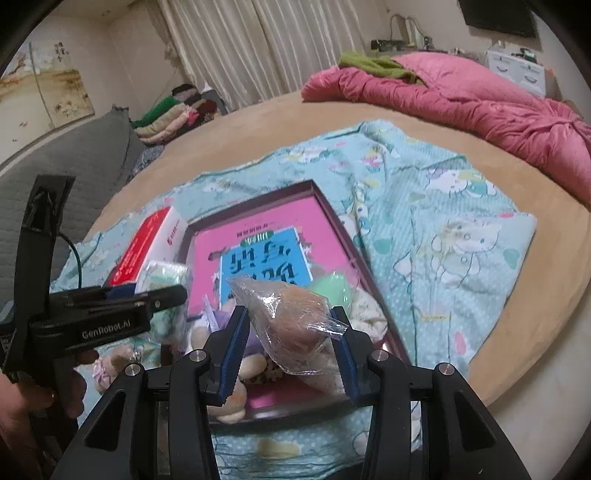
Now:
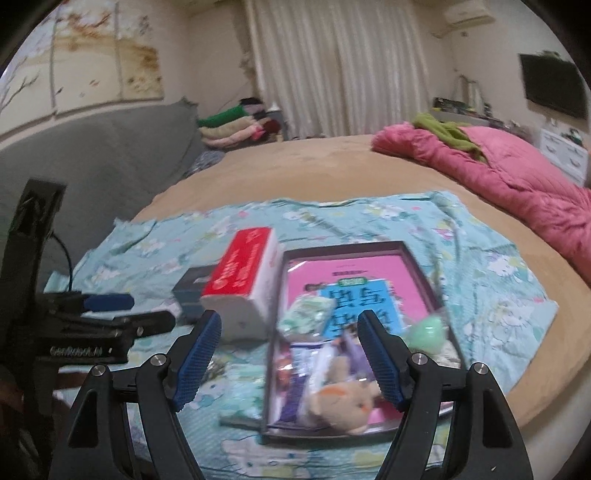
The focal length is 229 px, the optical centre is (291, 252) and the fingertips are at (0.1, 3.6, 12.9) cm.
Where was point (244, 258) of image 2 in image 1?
[140, 244]
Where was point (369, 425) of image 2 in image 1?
[255, 409]
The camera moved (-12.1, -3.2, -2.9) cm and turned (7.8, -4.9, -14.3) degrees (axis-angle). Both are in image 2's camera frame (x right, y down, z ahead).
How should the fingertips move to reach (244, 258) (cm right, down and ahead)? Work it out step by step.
Match in image 1: (140, 244)
Lens distortion: too large to triangulate
Depth ≈ 32.5 cm
Right of the camera = (x − centre x) × depth ÷ focal length = (244 − 291) × 32.5 ÷ 229 = -6.7 cm
Down from the camera = (y − centre y) × depth ÷ focal length = (258 − 252) × 32.5 ÷ 229 = 0.9 cm
Offset = (right, down, depth) − fingertips = (-6.7, 0.9, 32.5) − (0.1, 3.6, 12.9) = (-6.8, -2.7, 19.6) cm
Between the fingers? no
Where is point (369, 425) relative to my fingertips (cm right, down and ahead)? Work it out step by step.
Match in image 1: (255, 409)
Lens distortion: too large to triangulate
Depth ≈ 17.8 cm
Right of the camera ≈ 8.2 cm
Down from the camera ≈ 18.0 cm
Offset = (right, down, depth) − fingertips = (8.2, 18.0, 17.8) − (0.1, 3.6, 12.9) = (8.1, 14.4, 4.9) cm
Between the fingers? no
